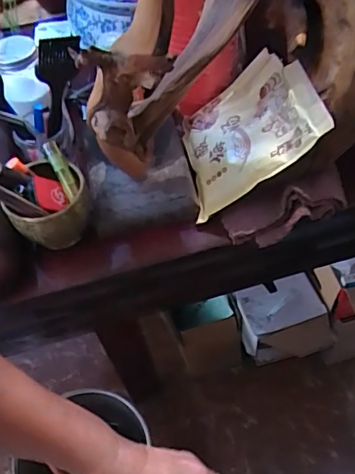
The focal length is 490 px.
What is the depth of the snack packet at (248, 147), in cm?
55.5
